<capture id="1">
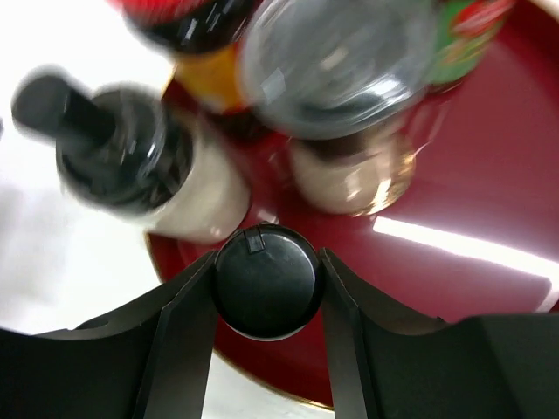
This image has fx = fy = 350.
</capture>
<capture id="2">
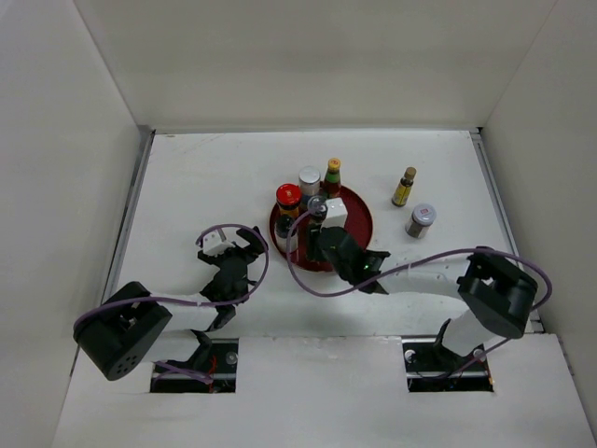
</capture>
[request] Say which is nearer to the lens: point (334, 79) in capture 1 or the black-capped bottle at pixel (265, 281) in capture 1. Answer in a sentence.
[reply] For point (334, 79) in capture 1 versus the black-capped bottle at pixel (265, 281) in capture 1, closer to the camera is point (334, 79) in capture 1.
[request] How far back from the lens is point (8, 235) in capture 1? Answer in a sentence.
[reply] Point (8, 235) in capture 1 is at a depth of 11.1 inches.
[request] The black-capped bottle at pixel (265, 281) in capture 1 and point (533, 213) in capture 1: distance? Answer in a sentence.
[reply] Taking depth into account, the black-capped bottle at pixel (265, 281) in capture 1 and point (533, 213) in capture 1 are 7.2 inches apart.
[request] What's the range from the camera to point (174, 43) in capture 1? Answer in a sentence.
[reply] Point (174, 43) in capture 1 lies at roughly 5.9 inches from the camera.
